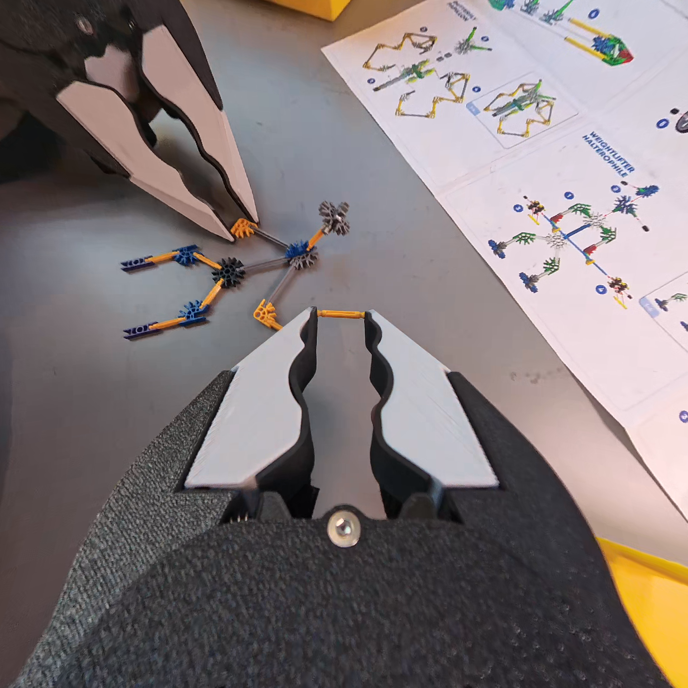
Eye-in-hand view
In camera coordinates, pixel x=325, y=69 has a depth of 25.7 cm.
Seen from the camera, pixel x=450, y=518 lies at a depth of 6.2 cm.
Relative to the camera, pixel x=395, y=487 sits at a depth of 7.2 cm.
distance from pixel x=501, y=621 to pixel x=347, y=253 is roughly 19.7 cm
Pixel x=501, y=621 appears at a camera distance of 4.2 cm.
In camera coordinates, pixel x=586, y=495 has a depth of 15.7 cm.
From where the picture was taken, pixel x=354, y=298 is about 19.7 cm away.
